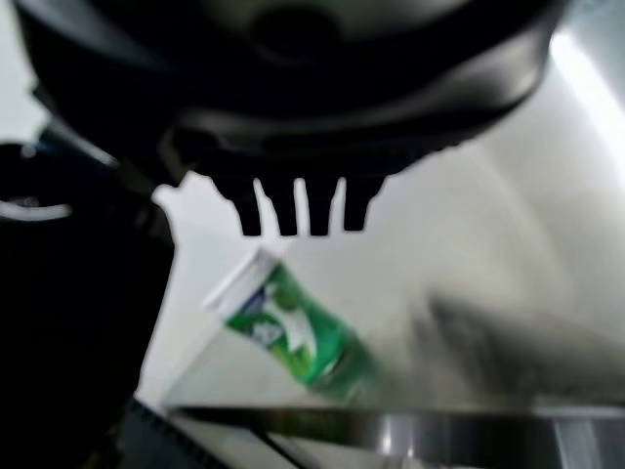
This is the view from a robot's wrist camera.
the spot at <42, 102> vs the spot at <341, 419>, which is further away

The spot at <341, 419>

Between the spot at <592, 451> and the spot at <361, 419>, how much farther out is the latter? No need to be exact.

Approx. 3 inches

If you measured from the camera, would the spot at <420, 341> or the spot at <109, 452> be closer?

The spot at <109, 452>

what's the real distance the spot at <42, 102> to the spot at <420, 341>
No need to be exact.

Approx. 6 inches

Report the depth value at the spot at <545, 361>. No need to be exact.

Approx. 4 inches

